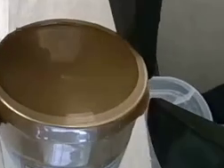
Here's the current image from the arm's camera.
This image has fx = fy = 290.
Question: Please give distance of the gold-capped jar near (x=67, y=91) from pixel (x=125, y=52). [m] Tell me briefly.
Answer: ~0.027 m

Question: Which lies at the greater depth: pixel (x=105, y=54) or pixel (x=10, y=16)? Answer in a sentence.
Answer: That's pixel (x=10, y=16).

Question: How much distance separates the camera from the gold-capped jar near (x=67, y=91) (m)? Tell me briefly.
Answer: 0.104 m.

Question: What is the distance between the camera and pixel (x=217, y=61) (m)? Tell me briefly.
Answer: About 1.518 m from the camera.

